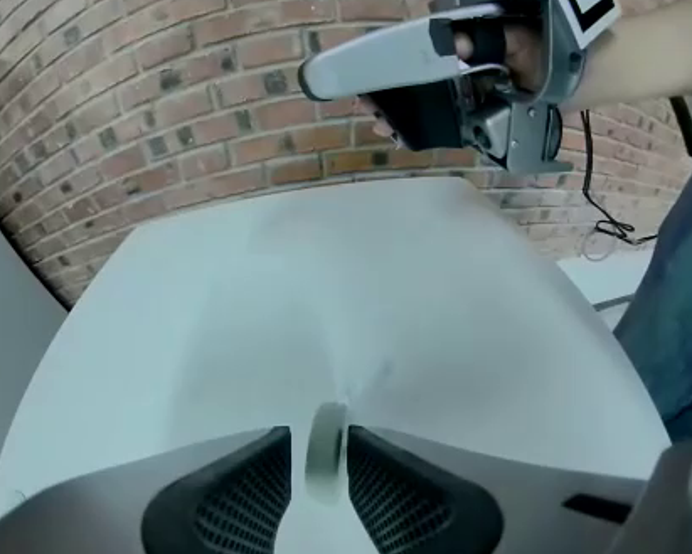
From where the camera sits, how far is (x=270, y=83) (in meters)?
0.394

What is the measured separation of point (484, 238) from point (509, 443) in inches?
8.72

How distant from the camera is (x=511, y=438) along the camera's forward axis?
0.127 metres

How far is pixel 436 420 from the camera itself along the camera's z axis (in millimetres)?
141

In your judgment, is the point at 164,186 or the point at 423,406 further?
the point at 164,186

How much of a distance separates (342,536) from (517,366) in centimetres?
16.0

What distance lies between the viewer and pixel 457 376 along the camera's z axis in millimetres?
162

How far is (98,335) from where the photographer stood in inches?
7.80

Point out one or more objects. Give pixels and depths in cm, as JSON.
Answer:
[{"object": "tape measure", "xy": [322, 455], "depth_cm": 9.3}]

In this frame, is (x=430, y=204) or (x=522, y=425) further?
(x=430, y=204)

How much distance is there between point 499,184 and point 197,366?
748 millimetres

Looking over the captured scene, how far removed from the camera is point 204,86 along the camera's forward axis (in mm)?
367

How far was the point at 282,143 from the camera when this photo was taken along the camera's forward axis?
47.2 centimetres

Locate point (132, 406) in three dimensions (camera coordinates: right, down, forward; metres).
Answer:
(-0.167, 0.100, 0.144)

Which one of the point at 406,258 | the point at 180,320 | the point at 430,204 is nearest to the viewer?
the point at 180,320

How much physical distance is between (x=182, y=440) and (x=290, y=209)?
0.308m

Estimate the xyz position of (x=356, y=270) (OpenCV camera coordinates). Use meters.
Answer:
(0.010, -0.007, 0.249)

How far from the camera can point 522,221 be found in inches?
27.77
